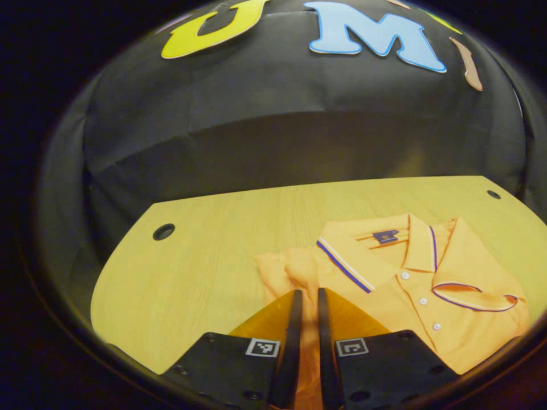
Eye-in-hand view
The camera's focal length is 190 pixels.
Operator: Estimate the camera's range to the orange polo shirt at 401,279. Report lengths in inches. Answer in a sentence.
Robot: The camera is separated from the orange polo shirt at 401,279 by 5.7 in.
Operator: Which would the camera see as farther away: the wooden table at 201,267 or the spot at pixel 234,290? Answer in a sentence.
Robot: For the wooden table at 201,267 versus the spot at pixel 234,290, the deeper object is the wooden table at 201,267.
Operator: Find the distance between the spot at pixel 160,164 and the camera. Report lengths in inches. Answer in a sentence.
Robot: The camera depth at the spot at pixel 160,164 is 16.8 in.
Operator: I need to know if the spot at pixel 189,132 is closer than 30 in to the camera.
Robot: Yes.
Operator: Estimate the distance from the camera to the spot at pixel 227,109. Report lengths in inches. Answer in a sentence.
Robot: The spot at pixel 227,109 has a depth from the camera of 13.4 in.
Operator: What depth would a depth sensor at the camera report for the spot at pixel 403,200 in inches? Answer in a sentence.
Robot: The spot at pixel 403,200 has a depth from the camera of 11.2 in.
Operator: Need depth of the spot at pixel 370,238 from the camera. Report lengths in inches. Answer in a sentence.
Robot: From the viewpoint of this photo, the spot at pixel 370,238 is 8.1 in away.
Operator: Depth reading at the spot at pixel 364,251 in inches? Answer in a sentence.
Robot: The spot at pixel 364,251 lies at roughly 7.4 in from the camera.
